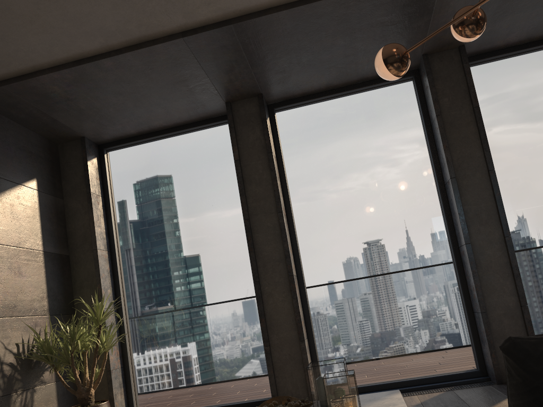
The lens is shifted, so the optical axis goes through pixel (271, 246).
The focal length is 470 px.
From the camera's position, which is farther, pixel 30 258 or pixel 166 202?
pixel 166 202

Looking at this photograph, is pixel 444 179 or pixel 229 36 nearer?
pixel 229 36

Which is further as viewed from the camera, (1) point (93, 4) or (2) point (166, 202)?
(2) point (166, 202)

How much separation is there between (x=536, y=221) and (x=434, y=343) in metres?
1.45

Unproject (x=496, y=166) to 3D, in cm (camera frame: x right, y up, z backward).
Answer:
(211, 75, -440)

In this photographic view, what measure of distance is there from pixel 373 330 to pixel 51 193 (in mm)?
3436

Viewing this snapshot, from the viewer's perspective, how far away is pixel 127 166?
16.7 feet

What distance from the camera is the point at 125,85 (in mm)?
4028

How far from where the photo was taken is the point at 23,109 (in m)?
4.14

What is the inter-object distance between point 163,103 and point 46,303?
2.15m

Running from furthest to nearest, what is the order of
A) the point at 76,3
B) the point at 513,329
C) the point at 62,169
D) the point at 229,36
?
the point at 62,169 → the point at 513,329 → the point at 229,36 → the point at 76,3

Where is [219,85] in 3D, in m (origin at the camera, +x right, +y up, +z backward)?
(-0.48, 1.48, -4.28)

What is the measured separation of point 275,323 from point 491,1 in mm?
3205

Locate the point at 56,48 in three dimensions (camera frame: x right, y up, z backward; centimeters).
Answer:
(-159, 146, -346)

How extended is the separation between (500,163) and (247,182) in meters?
2.39

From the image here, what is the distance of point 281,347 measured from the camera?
14.1ft

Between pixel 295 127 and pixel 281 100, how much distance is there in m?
0.31

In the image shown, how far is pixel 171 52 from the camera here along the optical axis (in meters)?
3.66

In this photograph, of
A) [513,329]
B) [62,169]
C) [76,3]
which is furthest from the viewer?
[62,169]

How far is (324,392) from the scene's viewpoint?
239 cm

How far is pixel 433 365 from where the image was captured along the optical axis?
4.30m

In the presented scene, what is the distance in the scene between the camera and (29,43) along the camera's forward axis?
3352 mm

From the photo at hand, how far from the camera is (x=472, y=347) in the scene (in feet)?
14.0
